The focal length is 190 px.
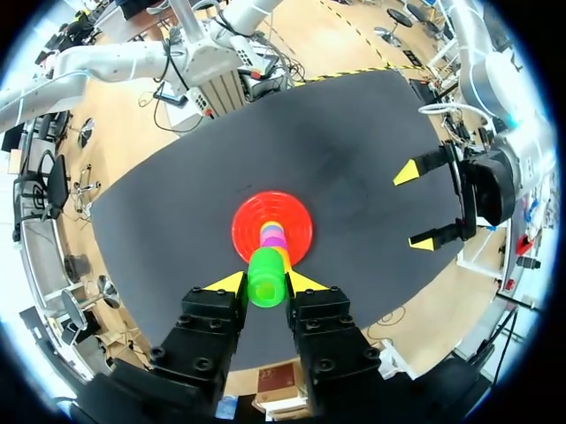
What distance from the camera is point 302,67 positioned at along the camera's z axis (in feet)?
3.786

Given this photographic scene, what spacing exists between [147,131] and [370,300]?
1.796 metres

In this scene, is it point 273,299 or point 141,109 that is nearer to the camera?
point 273,299

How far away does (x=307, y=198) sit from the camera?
0.396m

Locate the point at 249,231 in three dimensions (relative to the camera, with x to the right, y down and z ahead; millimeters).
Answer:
(-47, 51, 379)

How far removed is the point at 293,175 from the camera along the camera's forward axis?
39.7cm

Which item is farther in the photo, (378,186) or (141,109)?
(141,109)

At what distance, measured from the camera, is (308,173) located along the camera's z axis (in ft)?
1.296

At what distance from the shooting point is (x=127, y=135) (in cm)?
124.6

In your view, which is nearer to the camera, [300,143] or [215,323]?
[215,323]

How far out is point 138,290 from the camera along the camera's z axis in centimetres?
42.3

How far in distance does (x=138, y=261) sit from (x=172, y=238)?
16.1cm

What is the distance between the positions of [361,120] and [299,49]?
136.4cm

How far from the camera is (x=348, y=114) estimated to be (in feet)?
1.272

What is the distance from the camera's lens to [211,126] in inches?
15.89

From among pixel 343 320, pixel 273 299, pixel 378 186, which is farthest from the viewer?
pixel 378 186

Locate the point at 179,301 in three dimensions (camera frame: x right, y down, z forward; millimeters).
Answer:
(-254, 259, 415)

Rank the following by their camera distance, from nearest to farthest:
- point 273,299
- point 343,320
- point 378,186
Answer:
1. point 343,320
2. point 273,299
3. point 378,186

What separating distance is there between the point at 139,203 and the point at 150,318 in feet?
1.200

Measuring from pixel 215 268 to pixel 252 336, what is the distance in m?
0.214

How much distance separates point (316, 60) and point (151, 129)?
1469 millimetres

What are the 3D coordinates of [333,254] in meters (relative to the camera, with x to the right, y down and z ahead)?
(0.137, 0.108, 0.395)

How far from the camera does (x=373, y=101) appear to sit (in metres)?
0.383
